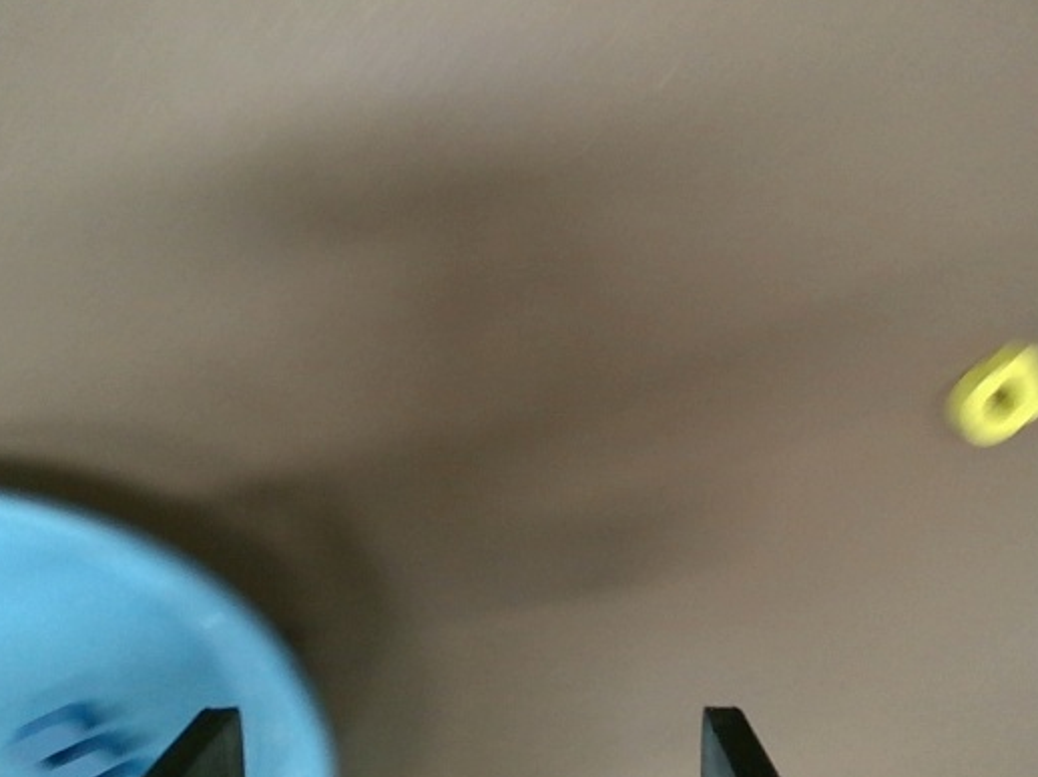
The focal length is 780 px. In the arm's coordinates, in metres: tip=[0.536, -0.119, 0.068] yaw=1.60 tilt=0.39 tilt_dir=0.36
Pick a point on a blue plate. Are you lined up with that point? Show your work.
Blue plate: pixel (51, 643)
Going straight down, the gripper lands at: (455, 533)
Offset right in the picture ≈ -0.116 m
Offset up in the picture ≈ -0.020 m
Picture right, in the arm's axes = (cos(yaw), sin(yaw)) = (cos(1.60), sin(1.60)) = (-0.029, 1.000)
Picture up, in the arm's axes = (-sin(yaw), cos(yaw)) = (-1.000, -0.029)
Move = offset right × picture right + offset up × picture up = -0.116 × (-0.029, 1.000) + (-0.020) × (-1.000, -0.029) = (0.023, -0.115) m
Target = tip + move = (0.536, -0.119) + (0.023, -0.115) = (0.559, -0.234) m
Length of the move = √(0.023² + (-0.115)²) = 0.117 m
Lined up (within 0.02 m)? 0.117 ≥ 0.02, so no
